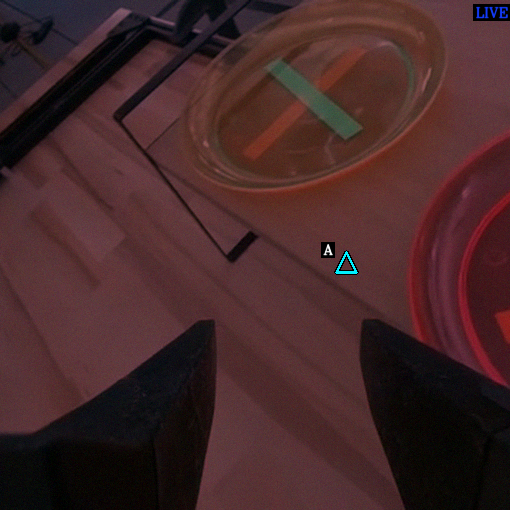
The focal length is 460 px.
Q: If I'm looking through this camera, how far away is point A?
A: about 21 cm
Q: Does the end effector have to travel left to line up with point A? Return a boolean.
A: false
